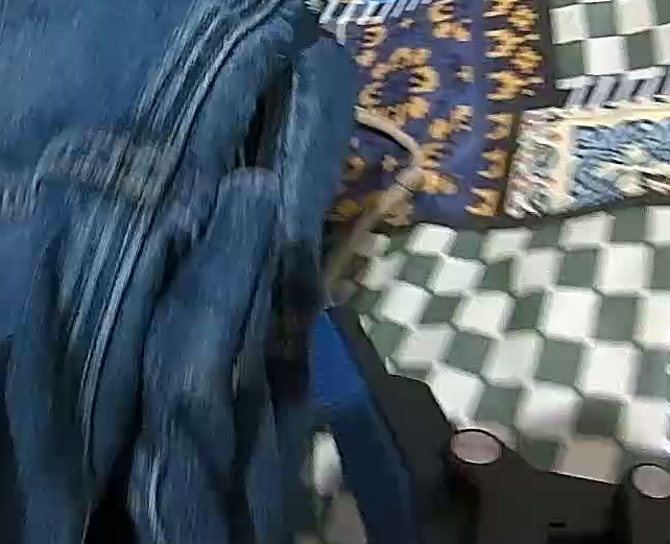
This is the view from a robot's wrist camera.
(1) which one closer to camera, the surface at 22,487 or the surface at 604,242?
Solution: The surface at 22,487
(2) How far is the surface at 526,262 from where the picture was taken? I need it in mm. Roughly is fine.
Solution: 192 millimetres
(3) what is distance of the surface at 178,100 to the camera
I need it in mm. Roughly is fine.
Solution: 133 millimetres
(4) Straight-line distance, the surface at 430,6 to the surface at 361,268? I need it in mm. Roughly is fine.
Solution: 138 millimetres
(5) Need depth of the surface at 648,322 from the camera. I need it in mm. Roughly is fine.
Solution: 161 millimetres
(6) How far from the camera would you say the surface at 361,268 is? I need it in mm. Roughly is fine.
Solution: 220 millimetres
